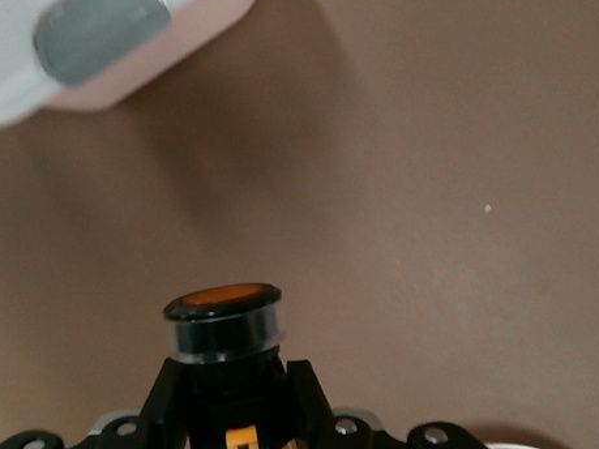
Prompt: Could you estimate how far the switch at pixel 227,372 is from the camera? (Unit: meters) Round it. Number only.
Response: 0.13

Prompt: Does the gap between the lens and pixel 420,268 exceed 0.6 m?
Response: No

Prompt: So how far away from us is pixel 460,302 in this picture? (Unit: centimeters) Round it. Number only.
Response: 38

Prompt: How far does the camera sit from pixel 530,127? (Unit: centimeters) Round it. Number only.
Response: 37

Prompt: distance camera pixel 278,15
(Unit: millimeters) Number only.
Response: 377

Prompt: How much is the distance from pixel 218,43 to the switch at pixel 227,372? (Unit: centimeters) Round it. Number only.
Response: 31

